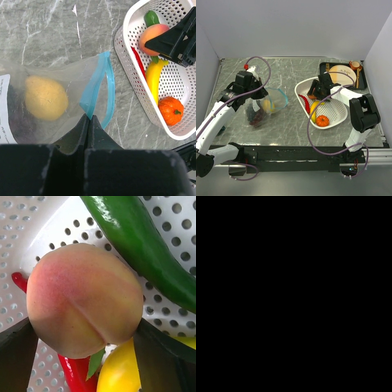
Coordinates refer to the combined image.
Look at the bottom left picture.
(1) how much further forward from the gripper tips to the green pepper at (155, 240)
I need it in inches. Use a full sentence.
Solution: To be level with the green pepper at (155, 240), the gripper must still advance 0.6 inches.
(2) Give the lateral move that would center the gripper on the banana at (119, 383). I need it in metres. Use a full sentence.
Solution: I need to move sideways to line up with the banana at (119, 383), and the move is 0.027 metres to the right.
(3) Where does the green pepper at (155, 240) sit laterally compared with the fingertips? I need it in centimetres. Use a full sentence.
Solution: The lateral offset of the green pepper at (155, 240) from the gripper fingertips is 4.0 centimetres to the right.
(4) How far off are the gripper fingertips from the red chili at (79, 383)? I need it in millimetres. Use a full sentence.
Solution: The red chili at (79, 383) is located 74 millimetres from the end effector's fingertips.
